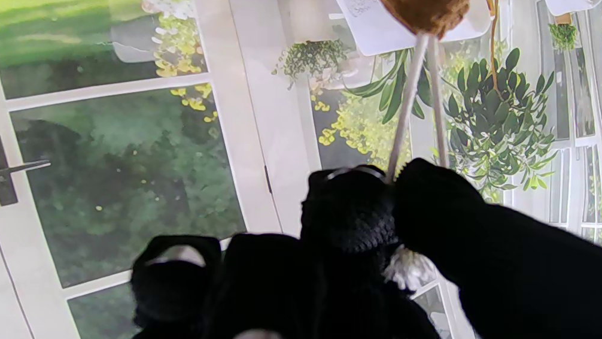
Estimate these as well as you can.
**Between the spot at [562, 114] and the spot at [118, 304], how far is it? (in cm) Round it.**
They're about 88 cm apart.

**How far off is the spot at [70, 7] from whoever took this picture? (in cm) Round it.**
37 cm, roughly.

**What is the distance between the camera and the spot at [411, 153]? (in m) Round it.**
Close to 0.55 m.

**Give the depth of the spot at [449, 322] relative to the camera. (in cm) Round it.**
The depth is 58 cm.

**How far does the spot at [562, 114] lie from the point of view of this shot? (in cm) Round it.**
69 cm.

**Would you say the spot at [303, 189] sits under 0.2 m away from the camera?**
no

